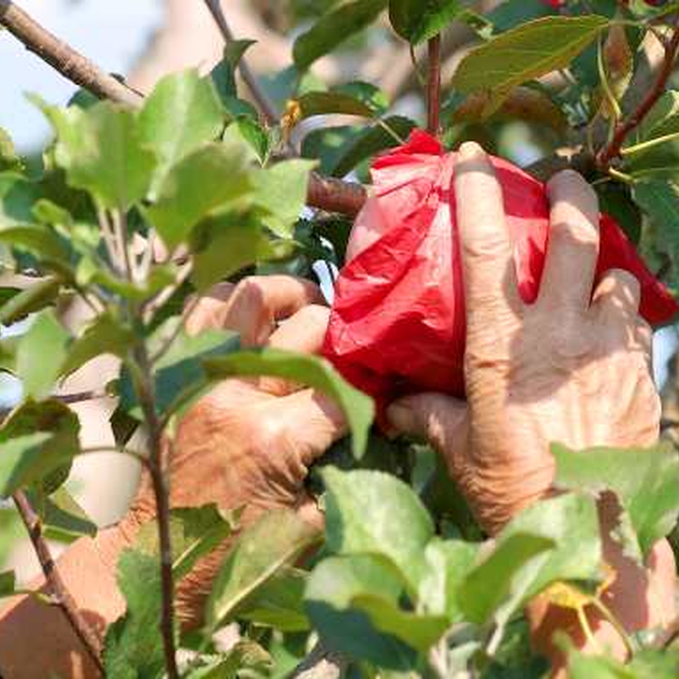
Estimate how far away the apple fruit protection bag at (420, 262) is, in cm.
162.6
